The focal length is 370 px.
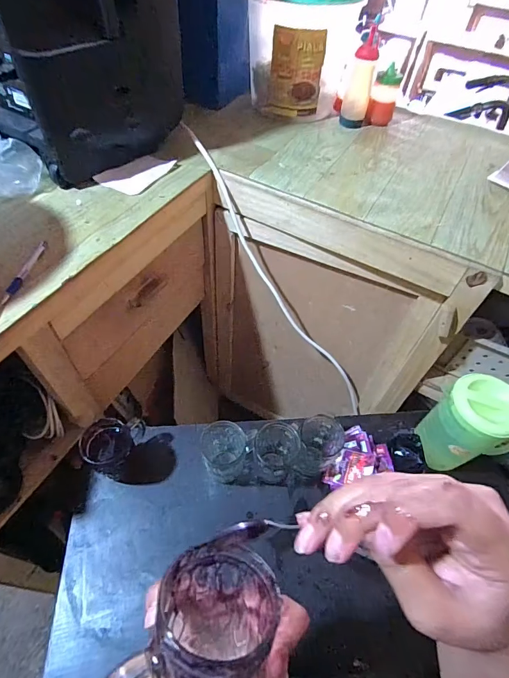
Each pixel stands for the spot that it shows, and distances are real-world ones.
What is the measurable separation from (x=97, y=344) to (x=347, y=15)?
911 mm

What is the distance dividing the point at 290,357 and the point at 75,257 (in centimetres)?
67.6

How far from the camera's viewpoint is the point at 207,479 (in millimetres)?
684

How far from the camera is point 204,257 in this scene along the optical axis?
0.92 m

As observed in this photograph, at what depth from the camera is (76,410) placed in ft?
2.34

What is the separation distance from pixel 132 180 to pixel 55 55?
21.8cm

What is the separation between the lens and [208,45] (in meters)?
0.81

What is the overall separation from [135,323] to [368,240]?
19.44 inches

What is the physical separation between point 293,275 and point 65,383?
0.53m

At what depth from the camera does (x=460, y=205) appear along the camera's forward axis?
739 mm

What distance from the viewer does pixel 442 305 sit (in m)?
0.71

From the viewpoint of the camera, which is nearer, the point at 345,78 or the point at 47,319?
the point at 47,319

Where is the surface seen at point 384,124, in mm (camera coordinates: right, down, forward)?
(323, -531, 922)

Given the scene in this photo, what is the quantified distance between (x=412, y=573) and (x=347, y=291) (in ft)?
2.38

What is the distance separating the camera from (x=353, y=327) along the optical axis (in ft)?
2.99

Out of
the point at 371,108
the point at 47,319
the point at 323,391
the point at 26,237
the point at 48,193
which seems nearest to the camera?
the point at 47,319

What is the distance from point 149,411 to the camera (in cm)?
101.4

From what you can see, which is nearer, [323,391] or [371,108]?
[371,108]

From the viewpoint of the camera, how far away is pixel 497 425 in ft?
1.87

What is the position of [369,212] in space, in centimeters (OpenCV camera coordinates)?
(21.9, -24.1, 70.8)

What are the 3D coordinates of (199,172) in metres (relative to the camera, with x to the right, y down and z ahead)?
(-0.112, -0.335, 0.749)

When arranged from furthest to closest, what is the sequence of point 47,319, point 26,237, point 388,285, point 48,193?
point 388,285
point 48,193
point 26,237
point 47,319

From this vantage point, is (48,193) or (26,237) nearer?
(26,237)
